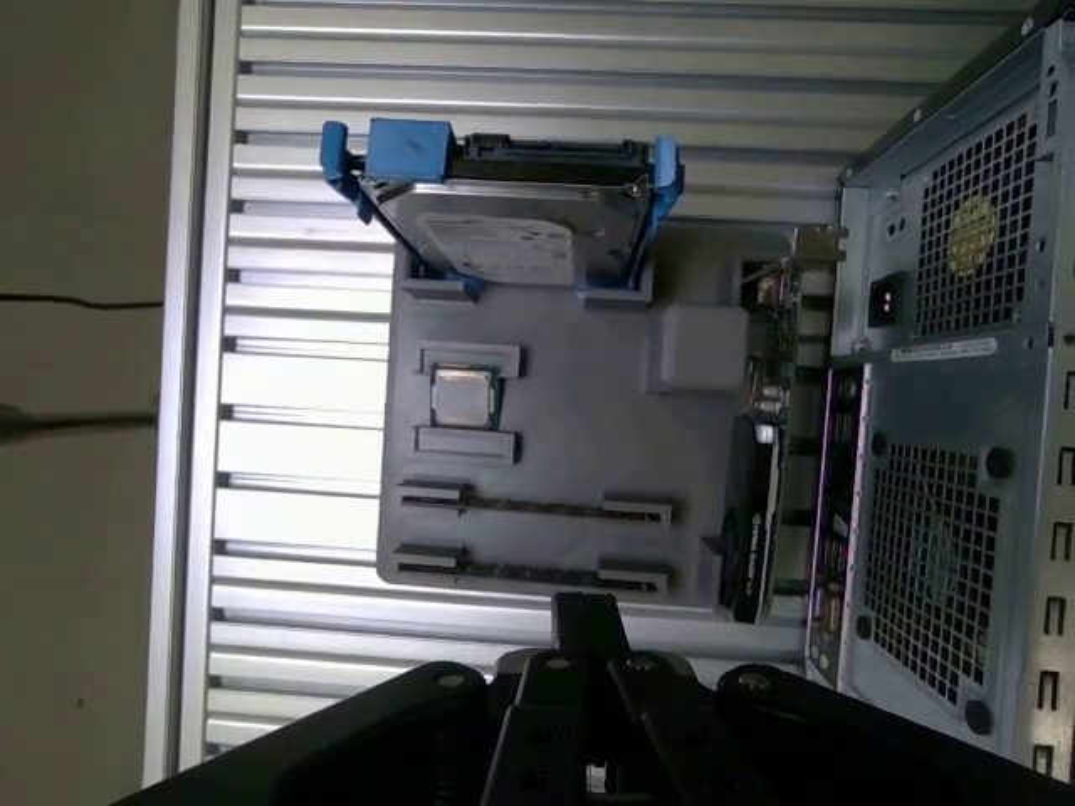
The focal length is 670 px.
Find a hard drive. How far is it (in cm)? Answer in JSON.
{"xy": [487, 209], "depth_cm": 23.7}
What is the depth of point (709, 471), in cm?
36.1
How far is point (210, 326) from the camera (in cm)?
38.1
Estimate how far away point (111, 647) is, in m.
1.241
